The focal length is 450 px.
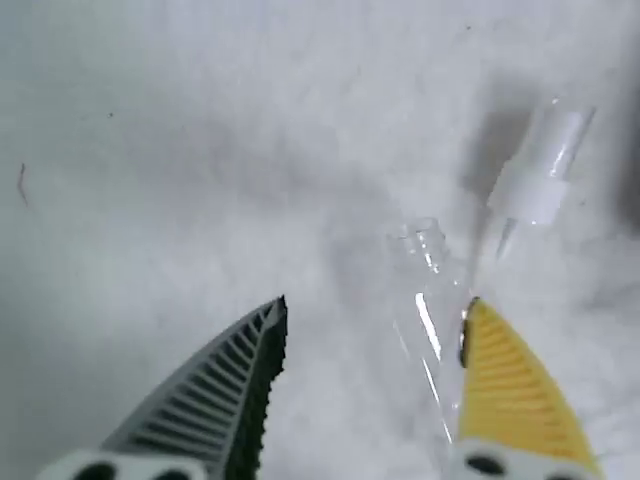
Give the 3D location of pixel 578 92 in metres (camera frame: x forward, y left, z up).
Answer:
(0.162, -0.092, 0.053)

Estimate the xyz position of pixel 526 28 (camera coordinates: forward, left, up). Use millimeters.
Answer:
(158, -72, 74)

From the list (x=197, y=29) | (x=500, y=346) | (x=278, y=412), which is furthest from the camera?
(x=278, y=412)

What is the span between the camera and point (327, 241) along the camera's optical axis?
17.7cm

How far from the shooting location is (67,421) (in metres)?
0.200

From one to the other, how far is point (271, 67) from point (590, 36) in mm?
113

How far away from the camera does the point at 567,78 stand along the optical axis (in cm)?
16.1

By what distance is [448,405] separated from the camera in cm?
19.2

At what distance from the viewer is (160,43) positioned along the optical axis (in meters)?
0.163

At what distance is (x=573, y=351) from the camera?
184 millimetres

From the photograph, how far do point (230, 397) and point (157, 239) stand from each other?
4.14 inches

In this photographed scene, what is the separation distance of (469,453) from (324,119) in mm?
124

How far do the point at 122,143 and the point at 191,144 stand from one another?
0.026m

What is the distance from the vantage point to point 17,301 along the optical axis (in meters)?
0.188

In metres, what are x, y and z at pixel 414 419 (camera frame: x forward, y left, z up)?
(0.194, -0.040, -0.076)

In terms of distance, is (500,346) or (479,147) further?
(479,147)

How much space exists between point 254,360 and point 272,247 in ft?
0.264

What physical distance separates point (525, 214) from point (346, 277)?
72mm

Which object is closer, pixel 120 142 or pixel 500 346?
pixel 500 346

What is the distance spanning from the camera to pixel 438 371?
0.188m

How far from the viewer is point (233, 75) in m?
0.164

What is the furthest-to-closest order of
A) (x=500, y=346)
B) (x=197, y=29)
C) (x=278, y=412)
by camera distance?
(x=278, y=412), (x=197, y=29), (x=500, y=346)
